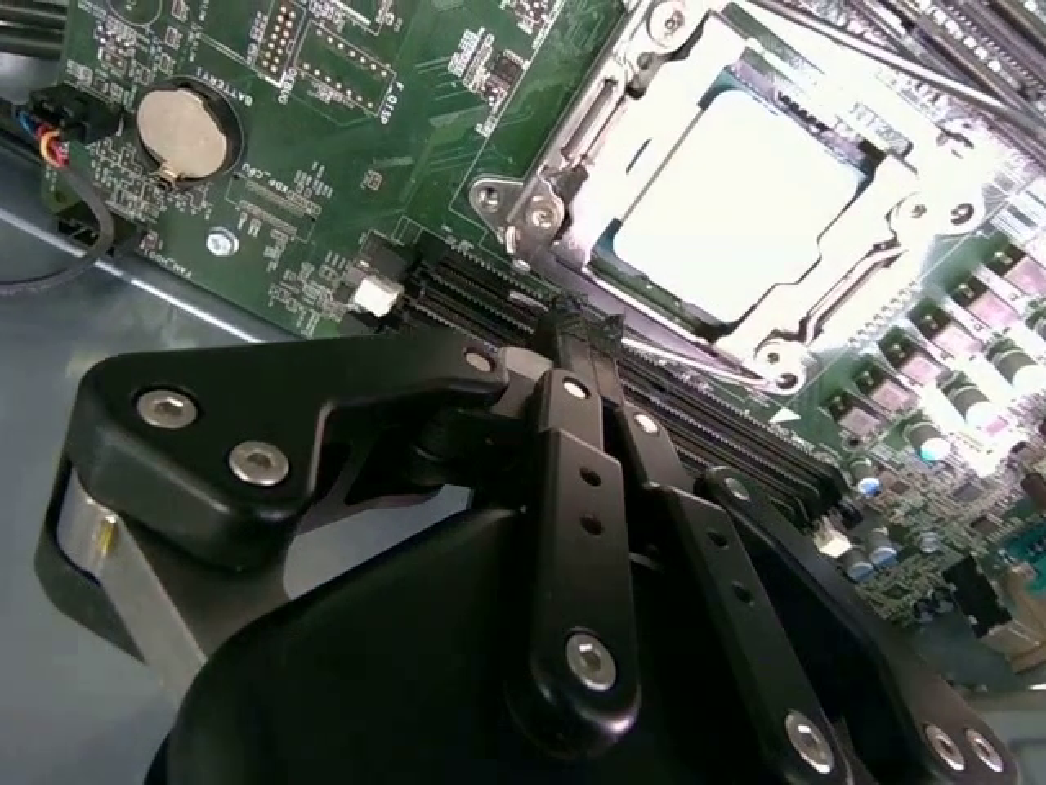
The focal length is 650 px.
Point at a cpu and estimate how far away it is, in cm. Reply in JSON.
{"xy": [752, 182], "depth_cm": 13.9}
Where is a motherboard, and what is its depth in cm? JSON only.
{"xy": [362, 148], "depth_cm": 14.9}
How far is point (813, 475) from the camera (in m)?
0.190
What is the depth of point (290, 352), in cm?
9.2
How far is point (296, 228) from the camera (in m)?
0.161
